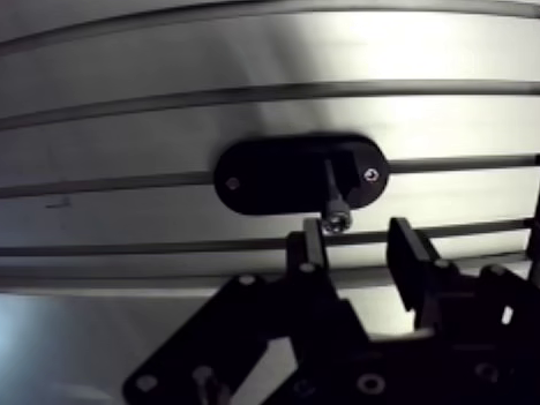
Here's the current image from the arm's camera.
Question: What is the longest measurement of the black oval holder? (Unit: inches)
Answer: 4.1 inches

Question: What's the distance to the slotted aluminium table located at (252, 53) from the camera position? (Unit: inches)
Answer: 9.3 inches

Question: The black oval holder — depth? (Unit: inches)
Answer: 10.1 inches

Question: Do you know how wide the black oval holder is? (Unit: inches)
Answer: 1.8 inches

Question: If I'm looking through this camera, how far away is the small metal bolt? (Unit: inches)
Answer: 9.1 inches

